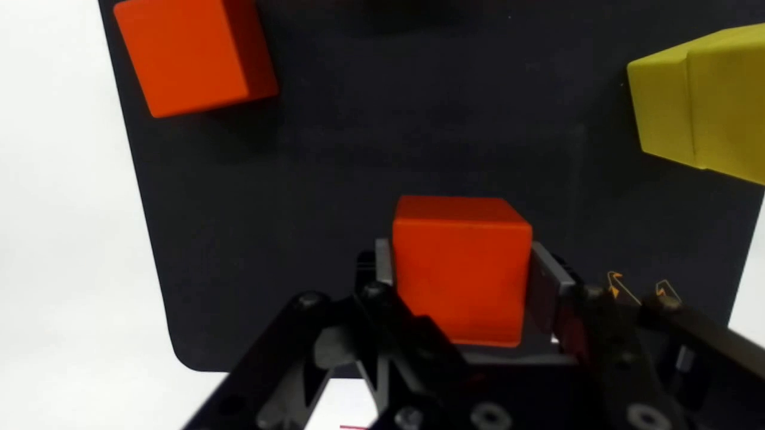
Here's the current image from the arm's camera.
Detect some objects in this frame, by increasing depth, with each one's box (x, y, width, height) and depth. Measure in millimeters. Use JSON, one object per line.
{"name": "yellow block", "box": [628, 24, 137, 161], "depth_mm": 175}
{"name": "black mat", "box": [100, 0, 665, 370], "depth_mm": 280}

